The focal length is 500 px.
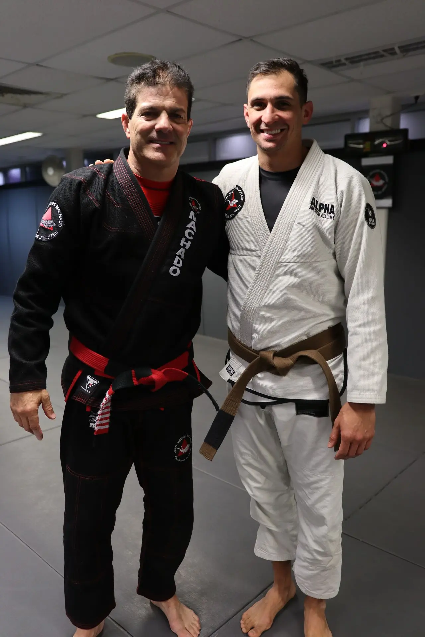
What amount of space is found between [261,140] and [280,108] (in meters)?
0.09

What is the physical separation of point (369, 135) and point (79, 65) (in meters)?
2.24

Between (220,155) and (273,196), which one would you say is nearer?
(273,196)

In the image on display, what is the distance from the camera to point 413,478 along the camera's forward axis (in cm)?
251

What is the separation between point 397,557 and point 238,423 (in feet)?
3.06

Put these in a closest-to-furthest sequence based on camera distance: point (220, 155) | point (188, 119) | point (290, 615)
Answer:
point (188, 119) → point (290, 615) → point (220, 155)

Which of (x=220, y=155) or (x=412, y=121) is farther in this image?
(x=220, y=155)

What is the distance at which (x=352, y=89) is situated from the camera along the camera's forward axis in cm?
362

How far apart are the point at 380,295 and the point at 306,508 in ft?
2.14

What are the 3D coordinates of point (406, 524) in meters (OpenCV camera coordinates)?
(0.82, 0.87, 2.11)

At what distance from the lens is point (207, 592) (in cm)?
174

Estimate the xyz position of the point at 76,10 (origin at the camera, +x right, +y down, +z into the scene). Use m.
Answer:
(-0.62, -1.40, 2.26)

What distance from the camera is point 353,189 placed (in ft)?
4.37

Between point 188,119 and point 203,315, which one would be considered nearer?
point 188,119

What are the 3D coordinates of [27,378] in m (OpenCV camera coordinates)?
(-0.49, 0.16, 1.31)

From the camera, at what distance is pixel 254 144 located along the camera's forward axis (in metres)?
5.22

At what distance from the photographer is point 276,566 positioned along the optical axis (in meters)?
1.64

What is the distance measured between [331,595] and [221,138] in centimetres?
484

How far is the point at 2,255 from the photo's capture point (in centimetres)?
909

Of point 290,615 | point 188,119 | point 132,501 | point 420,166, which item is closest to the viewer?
point 188,119

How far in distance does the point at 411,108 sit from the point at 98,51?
2.56 meters

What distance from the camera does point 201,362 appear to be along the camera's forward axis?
461 cm

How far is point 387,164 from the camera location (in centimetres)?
395
